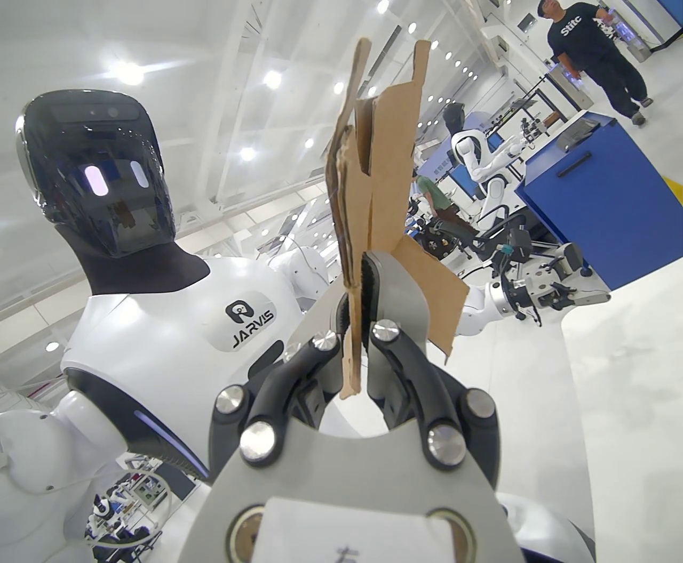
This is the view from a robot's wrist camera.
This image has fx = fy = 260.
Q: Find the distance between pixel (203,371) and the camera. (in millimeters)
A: about 283 mm
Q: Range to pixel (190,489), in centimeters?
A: about 361.6 cm
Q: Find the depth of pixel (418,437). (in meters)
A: about 0.062 m
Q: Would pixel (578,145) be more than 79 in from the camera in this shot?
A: no
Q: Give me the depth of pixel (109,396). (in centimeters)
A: about 25.2 cm
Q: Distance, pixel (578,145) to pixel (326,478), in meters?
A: about 1.442 m
